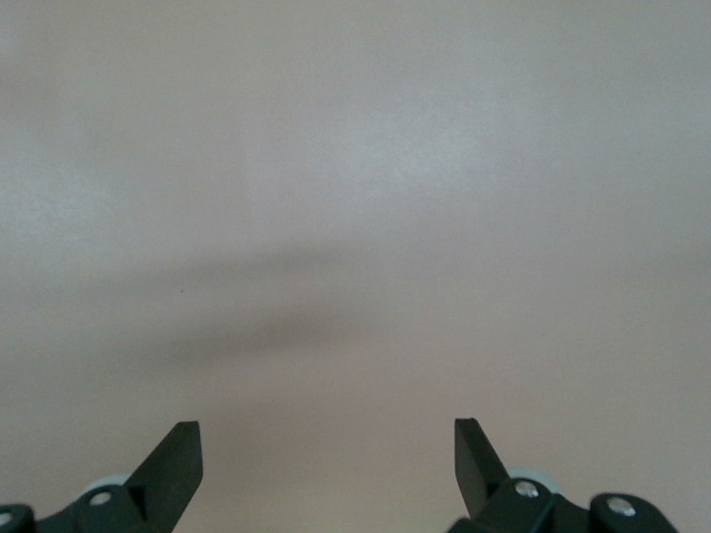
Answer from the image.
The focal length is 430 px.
### please estimate depth for point x=663, y=56
Use centimetres. Format: JSON
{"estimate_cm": 55.8}

### Which of point x=644, y=448 or point x=229, y=41 is the shorter distance from the camera? Format: JSON
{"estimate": "point x=229, y=41"}

### Tell me how far into the scene point x=336, y=310 sits, measured from the camera. Use centimetres. Format: JSON
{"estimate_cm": 59.8}

### does the camera sit more than 110 cm from point x=349, y=465
Format: JSON
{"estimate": false}

